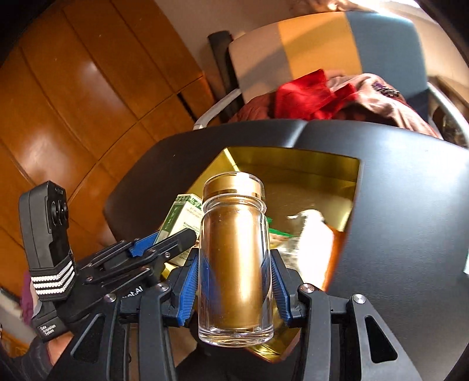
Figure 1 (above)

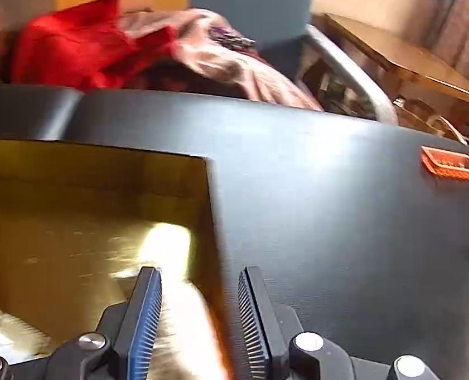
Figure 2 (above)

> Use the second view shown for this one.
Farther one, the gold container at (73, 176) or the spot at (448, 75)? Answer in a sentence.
Between the gold container at (73, 176) and the spot at (448, 75), the greater distance from the camera belongs to the spot at (448, 75).
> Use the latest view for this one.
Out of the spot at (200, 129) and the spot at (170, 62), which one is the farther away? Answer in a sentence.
Between the spot at (200, 129) and the spot at (170, 62), the more distant from the lens is the spot at (170, 62).
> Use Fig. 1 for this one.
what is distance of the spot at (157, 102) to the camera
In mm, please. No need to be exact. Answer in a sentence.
The spot at (157, 102) has a depth from the camera of 1082 millimeters.
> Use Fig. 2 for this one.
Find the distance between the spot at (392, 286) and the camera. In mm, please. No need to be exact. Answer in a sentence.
The depth at the spot at (392, 286) is 312 millimeters.
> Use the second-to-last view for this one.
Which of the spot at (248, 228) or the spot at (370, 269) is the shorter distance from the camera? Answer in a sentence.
Comparing the spot at (248, 228) with the spot at (370, 269), the nearer to the camera is the spot at (248, 228).
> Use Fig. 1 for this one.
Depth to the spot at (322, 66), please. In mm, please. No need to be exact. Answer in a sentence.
The spot at (322, 66) appears at a camera distance of 608 millimeters.
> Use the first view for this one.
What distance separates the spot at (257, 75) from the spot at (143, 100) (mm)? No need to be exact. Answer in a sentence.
The Euclidean distance from the spot at (257, 75) to the spot at (143, 100) measures 785 millimeters.
